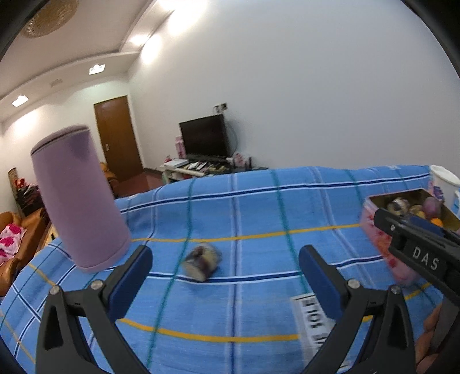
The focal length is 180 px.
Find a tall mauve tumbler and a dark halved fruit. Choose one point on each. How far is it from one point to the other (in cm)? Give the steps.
Tall mauve tumbler: pixel (77, 198), depth ≈ 18.8 cm
Dark halved fruit: pixel (202, 260), depth ≈ 19.0 cm
Gap in the image plane ≈ 20.1 cm
Depth gap = 19.0 - 18.8 = 0.2 cm
Total distance = √(gap in the image plane² + depth gap²) = √(20.1² + 0.2²) = 20.1 cm
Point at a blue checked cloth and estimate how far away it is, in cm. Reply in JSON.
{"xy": [258, 207], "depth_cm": 28.5}
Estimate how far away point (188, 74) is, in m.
1.787
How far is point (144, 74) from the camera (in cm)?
253.1
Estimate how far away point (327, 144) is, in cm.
110.5
